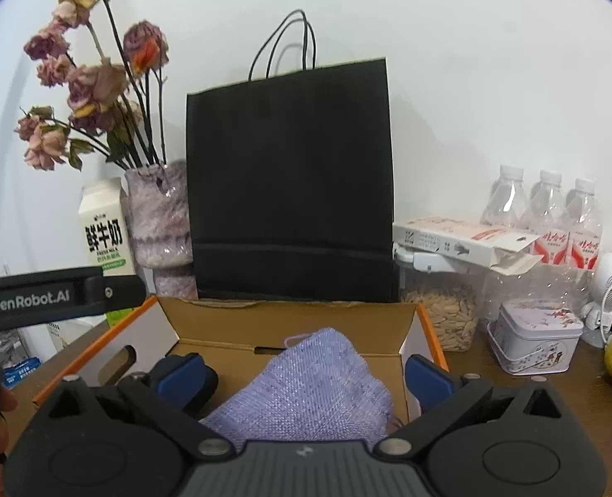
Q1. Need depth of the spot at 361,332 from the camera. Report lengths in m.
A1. 0.330

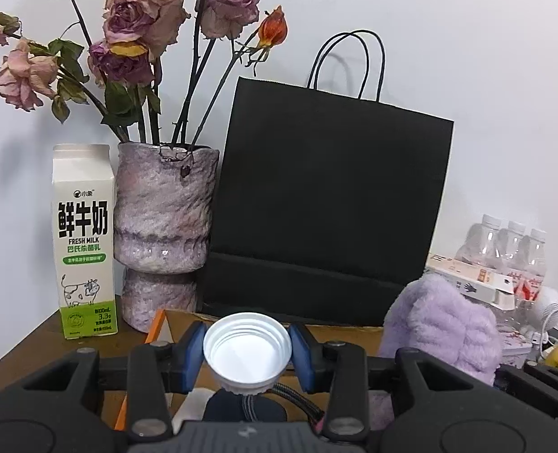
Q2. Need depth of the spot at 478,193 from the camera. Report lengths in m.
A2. 0.473

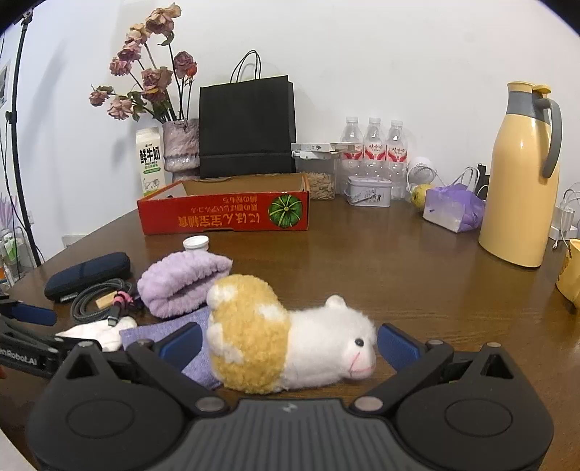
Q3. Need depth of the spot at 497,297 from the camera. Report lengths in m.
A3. 0.262

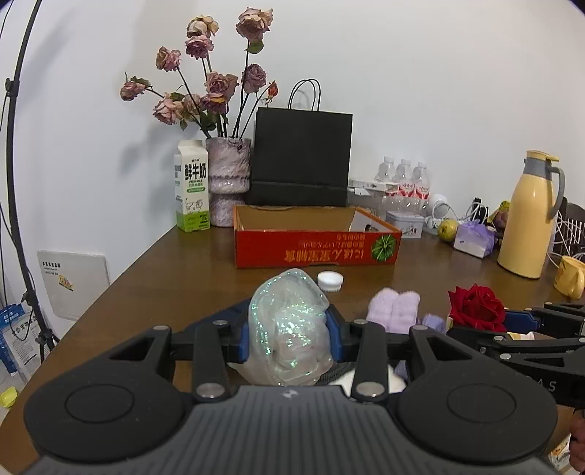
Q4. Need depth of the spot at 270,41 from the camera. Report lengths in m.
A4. 0.659

